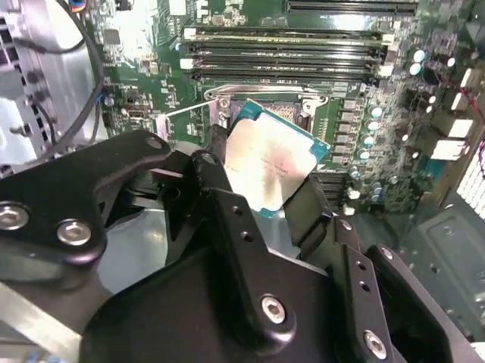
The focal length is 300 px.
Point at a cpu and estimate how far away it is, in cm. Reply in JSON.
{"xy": [269, 162], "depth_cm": 15.0}
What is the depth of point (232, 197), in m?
0.09
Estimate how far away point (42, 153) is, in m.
0.20
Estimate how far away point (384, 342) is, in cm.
6.8
